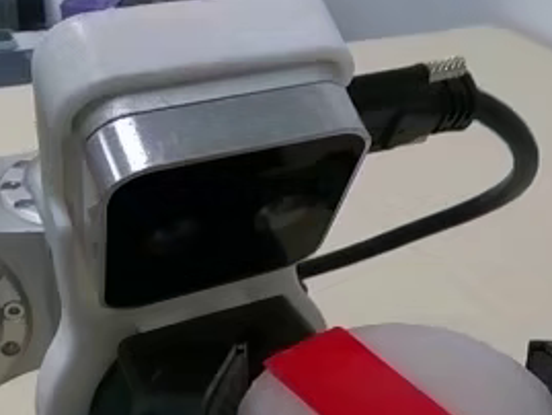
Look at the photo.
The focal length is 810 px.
Question: Is the spot at 314,171 nearer than 25 cm to the camera or not? Reply YES or NO.
Answer: YES

Question: what is distance between the spot at 314,171 and the spot at 46,397
In cm, please. Leave out the unit.
Answer: 8

Question: Farther one, the spot at 42,292 or the spot at 401,118?
Answer: spot at 42,292

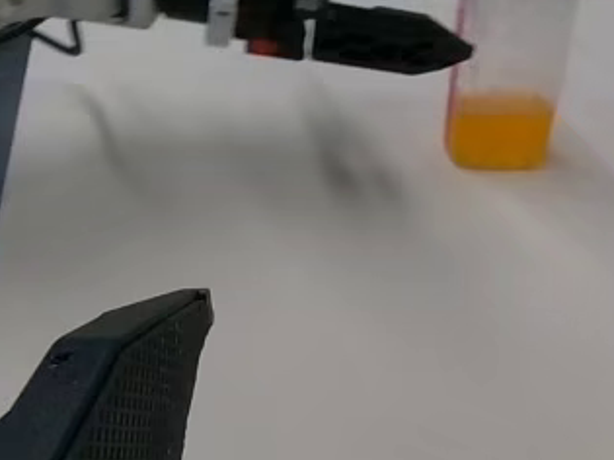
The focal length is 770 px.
Question: Is the spot at 570,219 nearer than 70 cm to the camera or not? Reply YES or NO.
Answer: YES

Question: what is distance between the spot at 281,30 and the spot at 314,248
In cm, please. Leave out the unit.
Answer: 10

Question: Farther one, the spot at 560,396 or the spot at 355,195?
Answer: spot at 355,195

